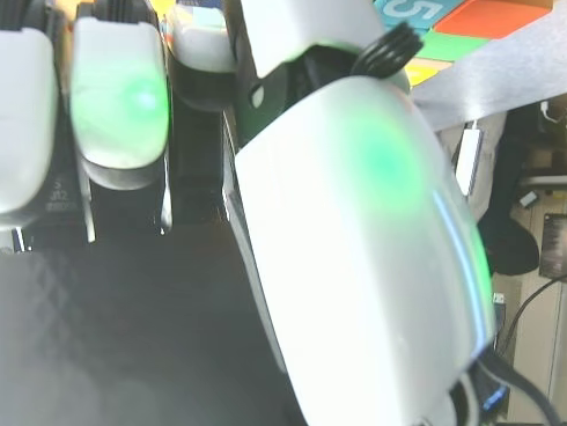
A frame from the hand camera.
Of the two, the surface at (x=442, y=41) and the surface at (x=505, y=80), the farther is the surface at (x=505, y=80).
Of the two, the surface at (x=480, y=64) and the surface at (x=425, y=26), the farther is the surface at (x=480, y=64).
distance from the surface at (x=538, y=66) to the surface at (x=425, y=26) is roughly twenty-one centimetres
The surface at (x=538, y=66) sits twenty-nine centimetres from the camera.
